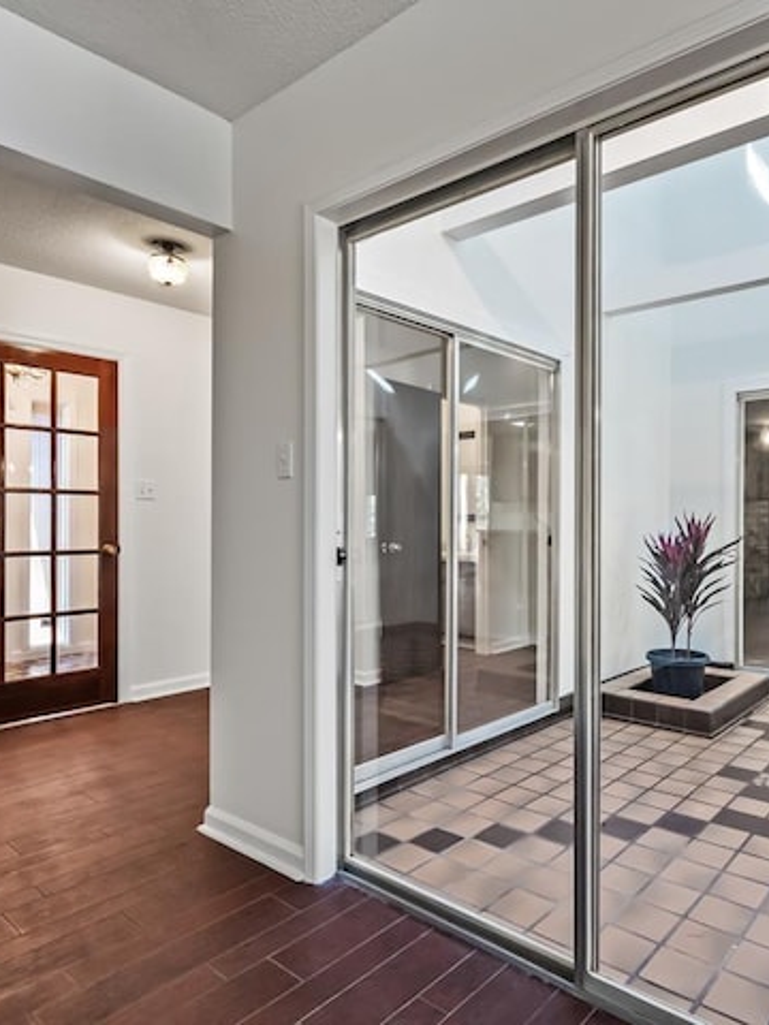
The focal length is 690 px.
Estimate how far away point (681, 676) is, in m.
3.572
